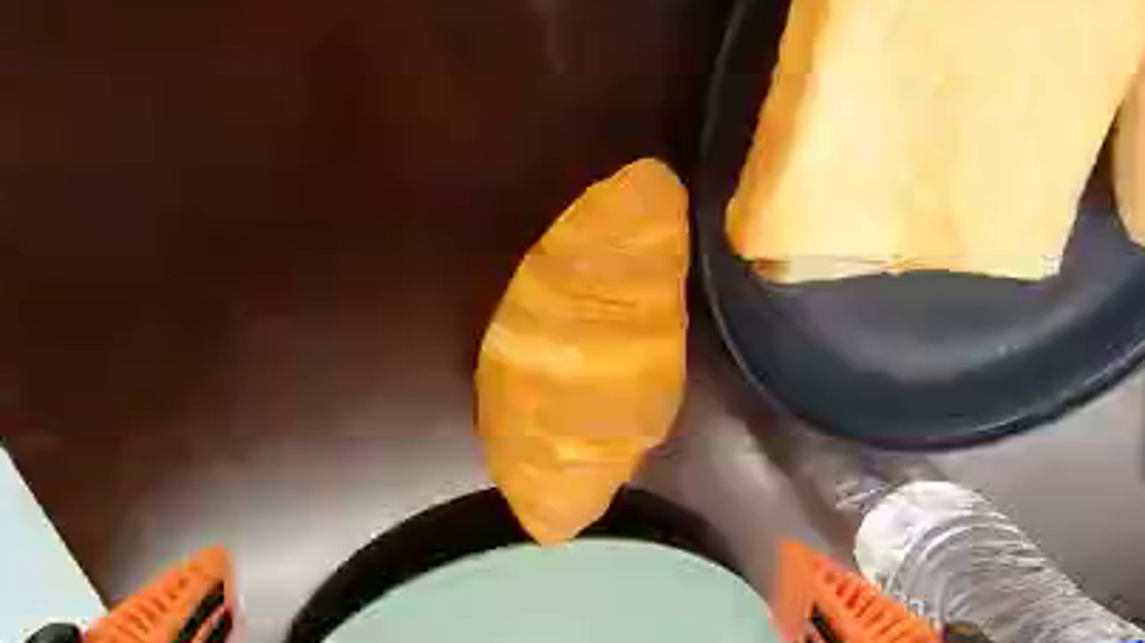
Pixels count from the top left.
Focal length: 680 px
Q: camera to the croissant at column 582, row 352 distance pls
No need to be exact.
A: Around 21 cm.
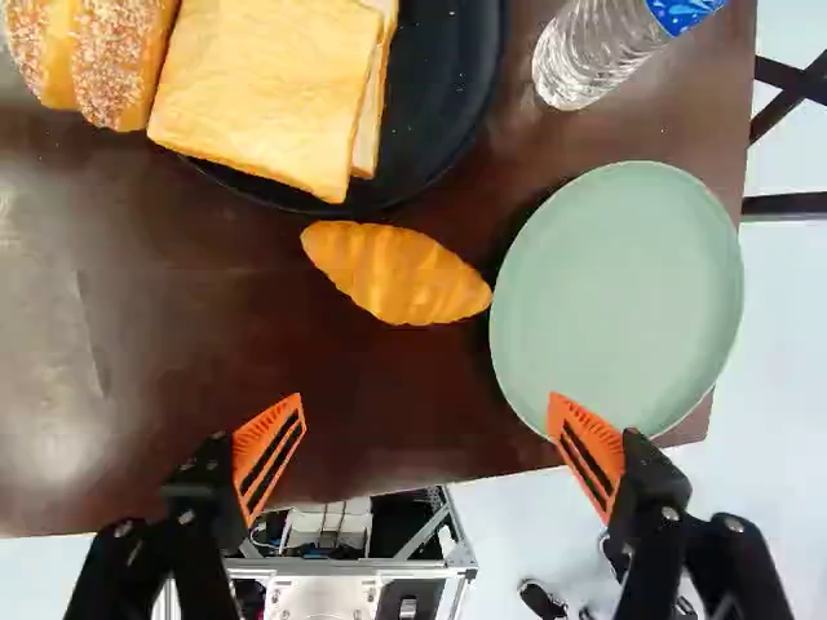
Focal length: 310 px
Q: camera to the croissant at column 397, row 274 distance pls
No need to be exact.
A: Around 20 cm.
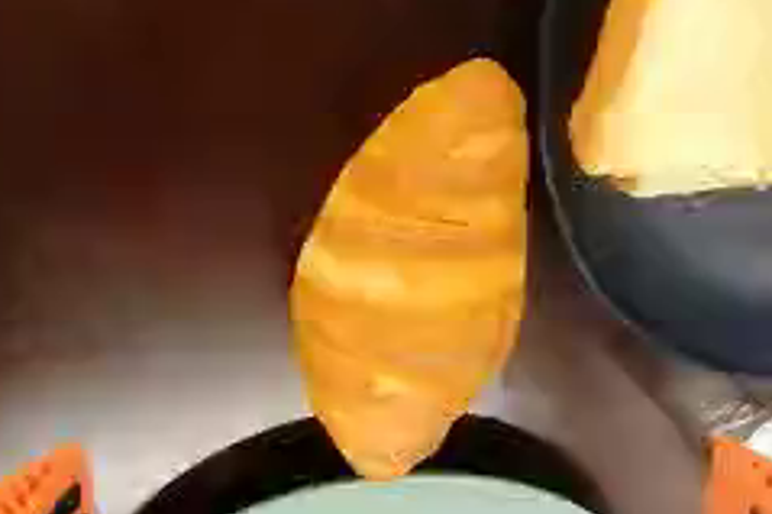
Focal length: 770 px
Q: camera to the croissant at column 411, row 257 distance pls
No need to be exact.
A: Around 21 cm.
